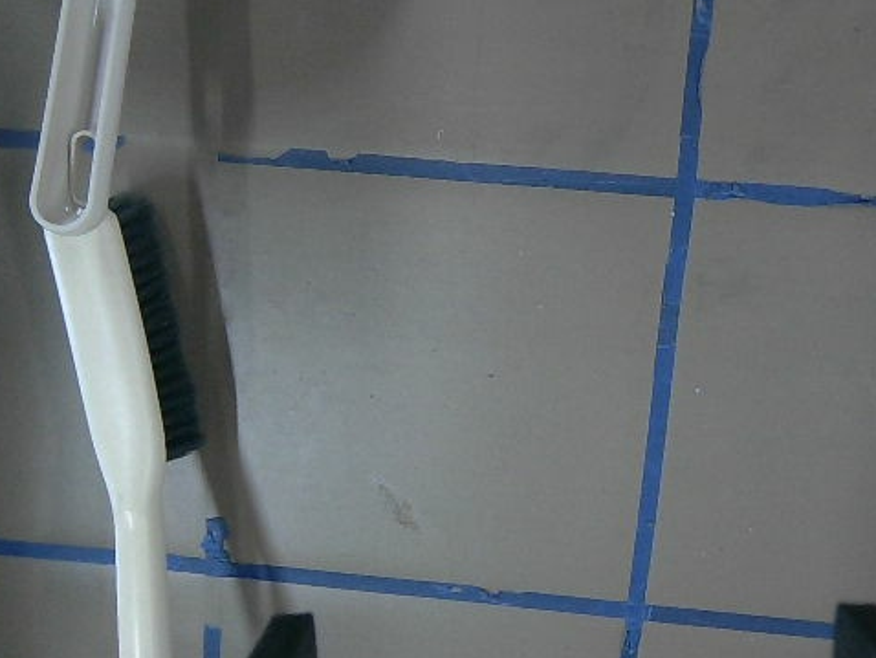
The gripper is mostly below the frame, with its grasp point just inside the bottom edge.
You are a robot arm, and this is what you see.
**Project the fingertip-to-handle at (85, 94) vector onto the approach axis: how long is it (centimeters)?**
24.0 centimetres

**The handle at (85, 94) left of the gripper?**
yes

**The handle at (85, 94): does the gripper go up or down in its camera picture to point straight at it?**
up

